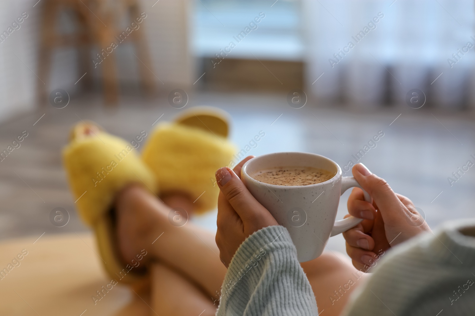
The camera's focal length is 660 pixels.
**Question:** Of the white ceramic mug @ (302,200) and the yellow fuzzy slipper @ (102,184), is the latter farther from the camera?
**Answer:** Yep.

**Question:** what is distance of the point at (328,262) to the camera
No need to be exact.
**Answer:** Around 71 centimeters.

**Question:** So how far away from us is the point at (112,179) in this picture? No need to be exact.
**Answer:** Around 95 centimeters.

**Question:** Can you estimate how far the yellow fuzzy slipper @ (102,184) is from the white ceramic mug @ (302,200)? No need to be exact.
**Answer:** Around 47 centimeters.

